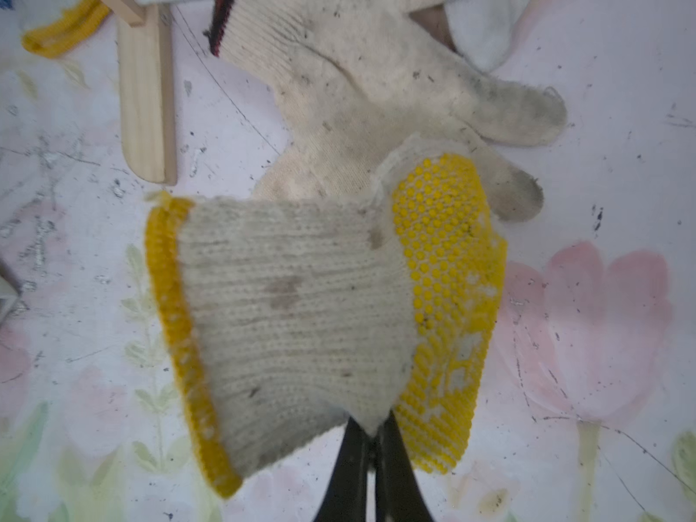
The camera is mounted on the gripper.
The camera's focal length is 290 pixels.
- Find the distance between the spot at pixel (653, 389) and the spot at pixel (253, 88). (in meters) Round it. Format: JSON
- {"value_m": 0.30}
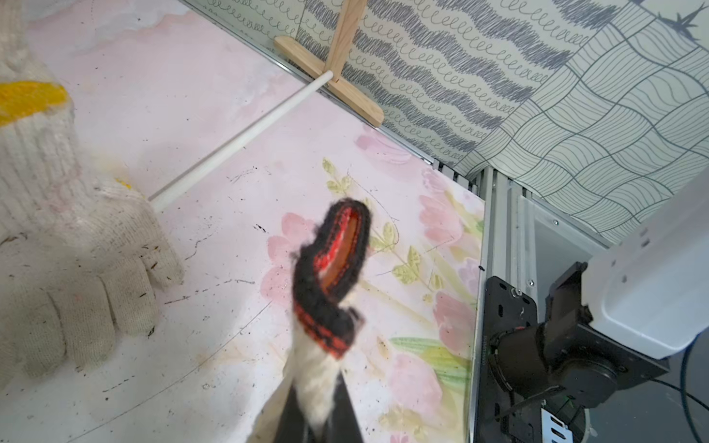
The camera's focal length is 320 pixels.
- Find the distance between the thin white rod at (241, 141) and the spot at pixel (573, 417). (in meters) Round it. Format: JSON
- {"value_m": 0.48}
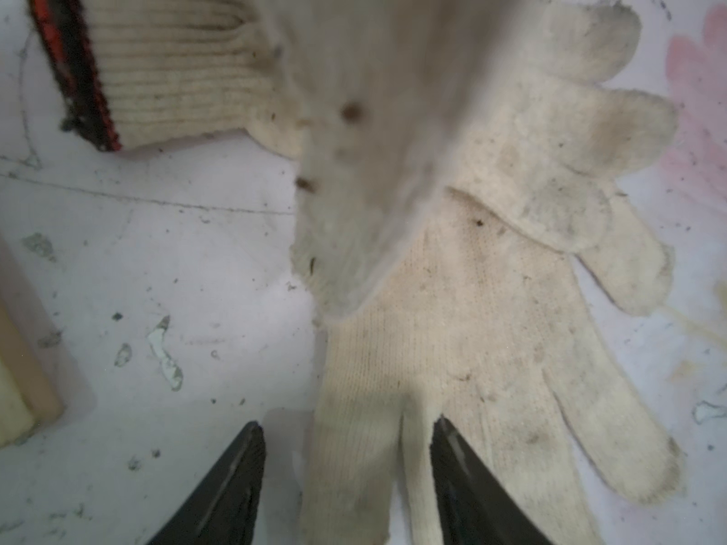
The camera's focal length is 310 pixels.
- Find the distance between the tabletop at (155, 282) and the cream glove at (461, 330). (in meters) Round it. Format: JSON
- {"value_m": 0.11}
